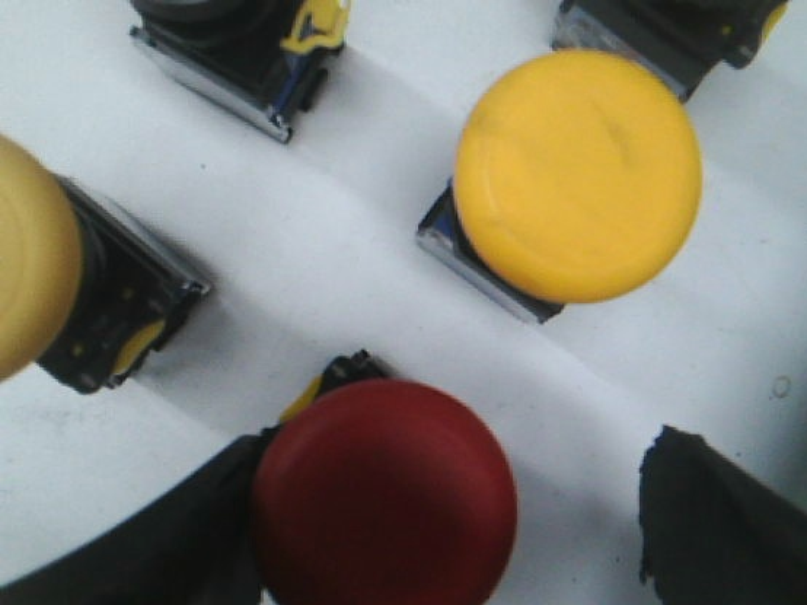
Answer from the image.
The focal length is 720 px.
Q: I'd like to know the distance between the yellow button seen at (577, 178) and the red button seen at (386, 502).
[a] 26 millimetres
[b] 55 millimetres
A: [b]
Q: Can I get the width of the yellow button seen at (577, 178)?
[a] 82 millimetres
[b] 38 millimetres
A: [b]
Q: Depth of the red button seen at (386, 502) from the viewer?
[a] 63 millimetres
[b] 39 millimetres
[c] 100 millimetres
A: [c]
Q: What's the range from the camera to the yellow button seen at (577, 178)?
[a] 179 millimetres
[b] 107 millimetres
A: [b]
